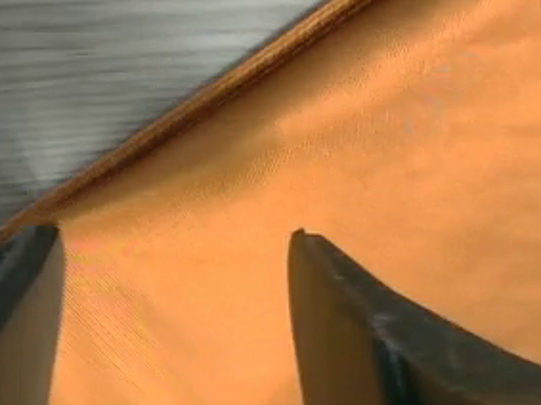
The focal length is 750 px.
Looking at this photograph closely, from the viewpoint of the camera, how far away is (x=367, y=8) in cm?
15.8

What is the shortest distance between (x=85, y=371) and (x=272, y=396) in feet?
0.232

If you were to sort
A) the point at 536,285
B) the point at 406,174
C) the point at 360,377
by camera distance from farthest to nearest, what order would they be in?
the point at 536,285 → the point at 406,174 → the point at 360,377

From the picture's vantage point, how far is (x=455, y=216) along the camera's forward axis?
227 millimetres

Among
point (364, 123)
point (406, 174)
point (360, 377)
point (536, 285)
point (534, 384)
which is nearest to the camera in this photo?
point (534, 384)

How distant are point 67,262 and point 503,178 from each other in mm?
132

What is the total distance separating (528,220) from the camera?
251 mm

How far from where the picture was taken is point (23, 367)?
117 mm

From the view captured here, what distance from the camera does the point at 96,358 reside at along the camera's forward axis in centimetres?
17.8

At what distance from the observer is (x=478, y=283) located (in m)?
0.262

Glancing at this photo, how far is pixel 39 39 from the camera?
0.401 ft

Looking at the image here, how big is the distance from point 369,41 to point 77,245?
0.076 meters

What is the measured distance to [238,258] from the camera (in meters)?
0.185

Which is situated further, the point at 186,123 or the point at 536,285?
the point at 536,285

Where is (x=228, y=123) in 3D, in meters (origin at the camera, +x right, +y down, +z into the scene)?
(-0.009, -0.017, 0.156)

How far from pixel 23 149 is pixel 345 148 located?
0.077m

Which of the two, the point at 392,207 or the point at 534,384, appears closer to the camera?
the point at 534,384

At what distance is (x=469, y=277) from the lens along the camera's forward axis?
0.839 feet

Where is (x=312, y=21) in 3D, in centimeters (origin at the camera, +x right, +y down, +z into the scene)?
(0.8, -3.6, 15.1)

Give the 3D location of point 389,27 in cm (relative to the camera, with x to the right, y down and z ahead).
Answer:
(2.5, -3.7, 16.1)

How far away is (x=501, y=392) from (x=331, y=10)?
3.85 inches

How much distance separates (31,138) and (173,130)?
30 millimetres
